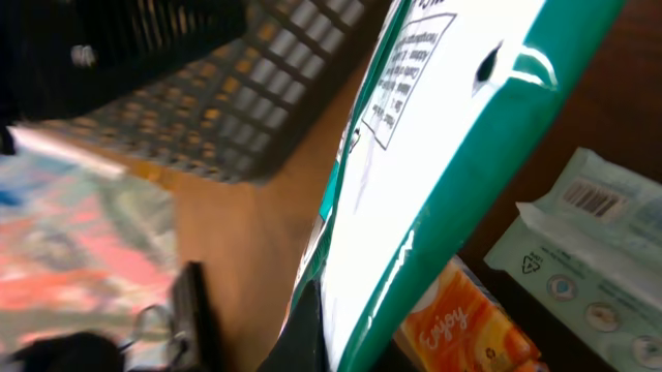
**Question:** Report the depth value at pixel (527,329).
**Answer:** 18.2 centimetres

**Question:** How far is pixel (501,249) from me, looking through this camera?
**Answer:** 20.4 centimetres

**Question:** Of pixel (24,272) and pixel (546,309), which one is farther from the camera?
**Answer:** Pixel (24,272)

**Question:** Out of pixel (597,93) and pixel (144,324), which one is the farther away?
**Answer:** Pixel (144,324)

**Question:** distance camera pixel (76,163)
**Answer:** 73.0 centimetres

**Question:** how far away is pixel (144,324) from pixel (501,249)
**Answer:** 40.2 centimetres

